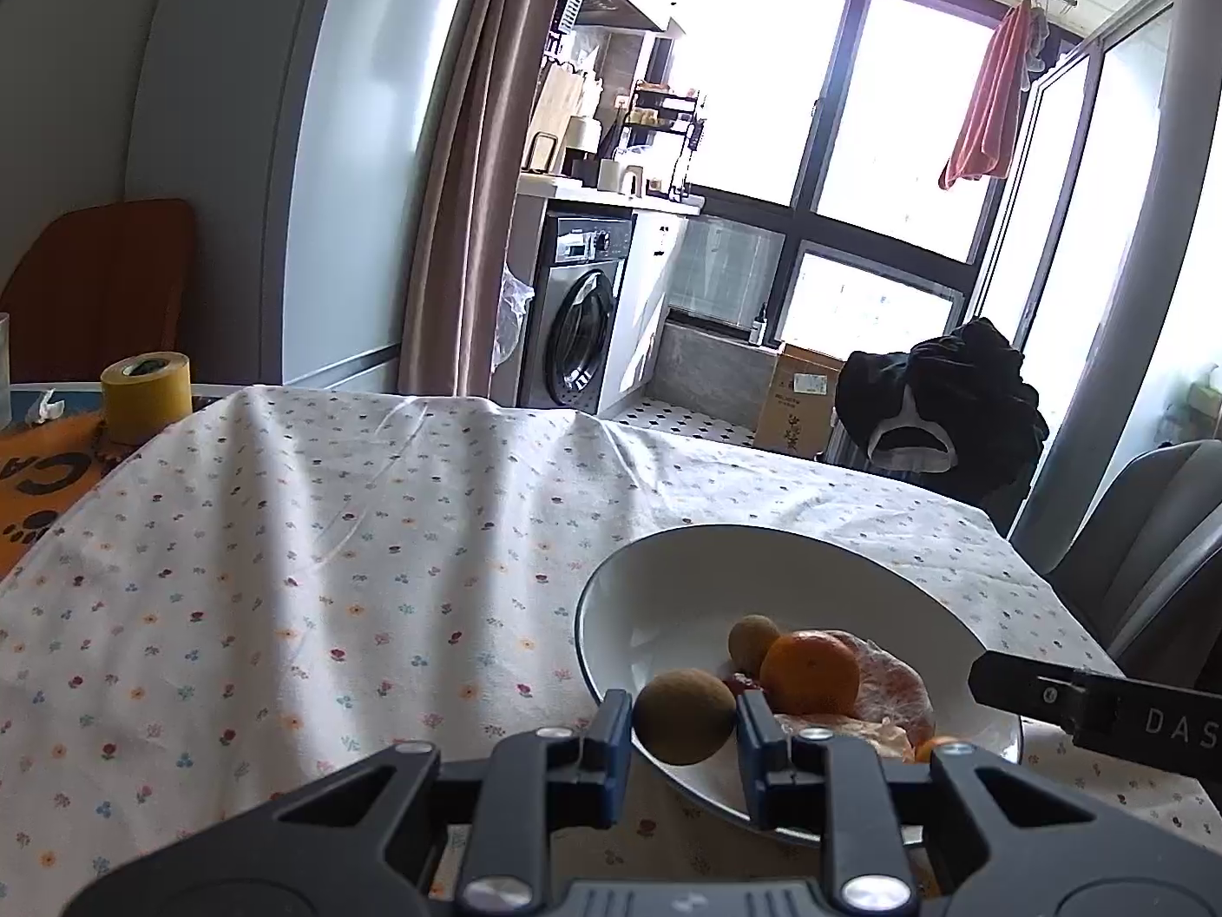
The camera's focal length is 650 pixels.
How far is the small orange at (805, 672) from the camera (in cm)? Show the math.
Physical span ~ 4.4 cm
Opposite edges: (759, 672), (859, 672)
Span in the image = 859 - 759 = 100 px
Depth = focal length * physical span / span in the image = 650 * 4.4 / 100 = 28.6 cm
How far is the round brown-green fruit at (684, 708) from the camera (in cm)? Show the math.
Physical span ~ 2.1 cm
Opposite edges: (684, 669), (684, 764)
Span in the image = 764 - 669 = 95 px
Depth = focal length * physical span / span in the image = 650 * 2.1 / 95 = 14.4 cm
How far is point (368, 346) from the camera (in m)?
1.030
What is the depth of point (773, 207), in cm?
254.4
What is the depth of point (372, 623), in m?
0.274
